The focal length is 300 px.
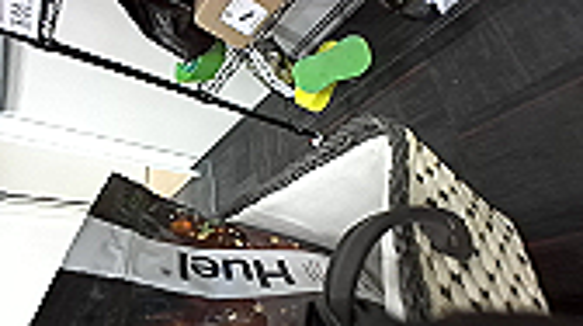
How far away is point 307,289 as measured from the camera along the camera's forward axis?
9.32 inches

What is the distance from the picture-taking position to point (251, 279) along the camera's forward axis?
0.229m

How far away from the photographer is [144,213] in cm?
22.7

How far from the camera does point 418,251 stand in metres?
0.154

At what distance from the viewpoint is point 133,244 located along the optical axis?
203mm

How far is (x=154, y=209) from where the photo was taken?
235 millimetres

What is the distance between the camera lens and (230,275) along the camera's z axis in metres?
0.223

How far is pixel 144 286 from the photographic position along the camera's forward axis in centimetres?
18.3
